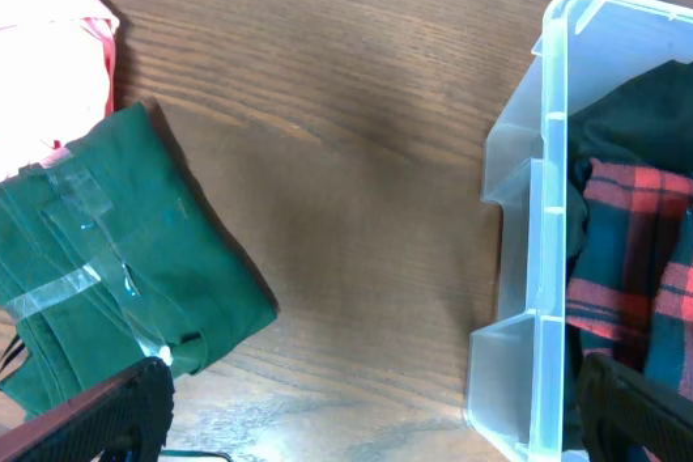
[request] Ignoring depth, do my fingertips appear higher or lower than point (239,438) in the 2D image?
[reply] higher
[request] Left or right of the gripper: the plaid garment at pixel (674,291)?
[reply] right
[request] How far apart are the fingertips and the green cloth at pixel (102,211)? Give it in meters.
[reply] 0.226 metres
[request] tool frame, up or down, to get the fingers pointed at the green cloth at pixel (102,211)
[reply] down
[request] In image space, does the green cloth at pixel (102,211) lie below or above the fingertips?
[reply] above
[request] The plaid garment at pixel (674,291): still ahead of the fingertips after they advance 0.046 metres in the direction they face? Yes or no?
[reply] yes
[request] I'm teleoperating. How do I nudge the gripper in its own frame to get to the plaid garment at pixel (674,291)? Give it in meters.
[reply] 0.155 metres right, 0.049 metres down and 0.105 metres forward
